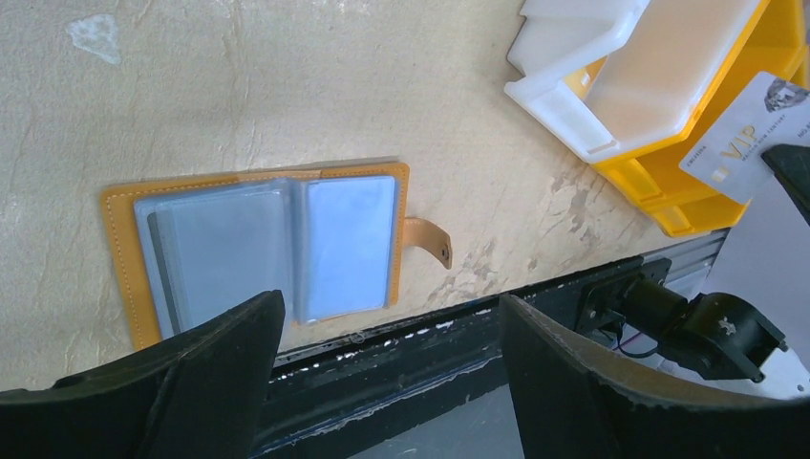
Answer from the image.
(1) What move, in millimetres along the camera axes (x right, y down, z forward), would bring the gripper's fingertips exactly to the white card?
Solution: [264, -105, 147]
